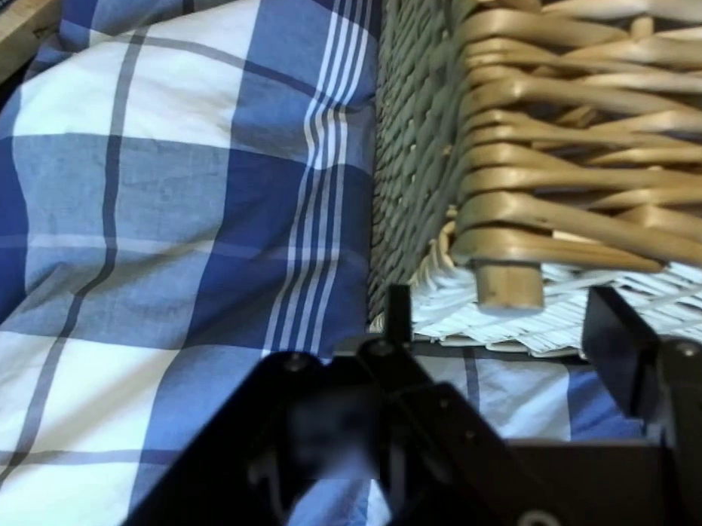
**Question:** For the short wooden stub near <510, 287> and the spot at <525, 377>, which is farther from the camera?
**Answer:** The spot at <525, 377> is the more distant one.

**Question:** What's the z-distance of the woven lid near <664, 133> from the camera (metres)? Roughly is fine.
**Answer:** Roughly 0.15 m from the viewpoint.

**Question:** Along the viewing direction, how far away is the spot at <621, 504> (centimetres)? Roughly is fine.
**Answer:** Close to 8 cm.

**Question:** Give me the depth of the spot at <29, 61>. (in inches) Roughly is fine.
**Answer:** It's 18 in away.

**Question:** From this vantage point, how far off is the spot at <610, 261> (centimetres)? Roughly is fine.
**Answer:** About 14 cm from the camera.

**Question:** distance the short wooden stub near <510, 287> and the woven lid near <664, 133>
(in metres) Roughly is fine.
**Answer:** 0.06 m or so.

